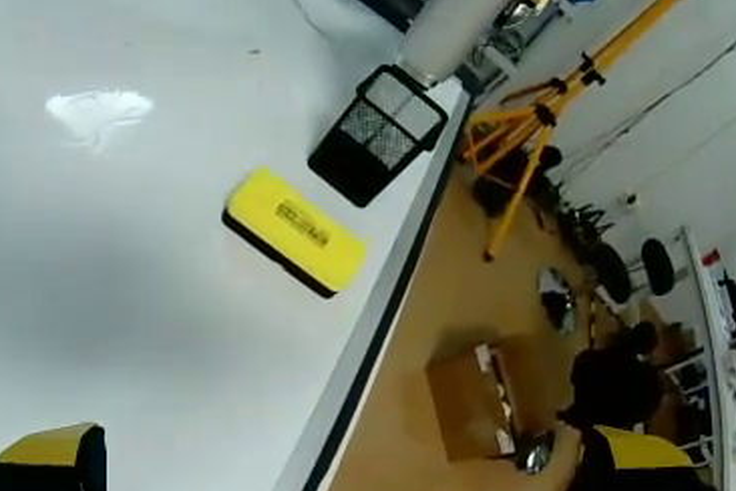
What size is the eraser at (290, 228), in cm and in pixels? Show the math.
Physical size ≈ 11.2 cm
Edge pixels: (237, 187), (355, 278)
Apparent size = √((355 − 237)² + (278 − 187)²) = 149 px
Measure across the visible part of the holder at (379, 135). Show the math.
Physical size ≈ 7.1 cm
Edge pixels: (344, 109), (409, 162)
Apparent size = √((409 − 344)² + (162 − 109)²) = 84 px
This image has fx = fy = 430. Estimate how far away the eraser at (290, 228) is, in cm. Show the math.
Depth = focal length × physical size / apparent size = 430 × 11.2 / 149 = 32.3 cm
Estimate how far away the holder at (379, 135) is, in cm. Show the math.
Depth = focal length × physical size / apparent size = 430 × 7.1 / 84 = 36.3 cm
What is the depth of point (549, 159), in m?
1.900
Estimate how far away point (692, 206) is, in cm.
216.7
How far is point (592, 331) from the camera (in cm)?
207.2
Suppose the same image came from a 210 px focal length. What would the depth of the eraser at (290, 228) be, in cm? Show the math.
Depth = focal length × physical size / apparent size = 210 × 11.2 / 149 = 15.8 cm
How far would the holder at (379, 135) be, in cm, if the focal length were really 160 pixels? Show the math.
Depth = focal length × physical size / apparent size = 160 × 7.1 / 84 = 13.5 cm
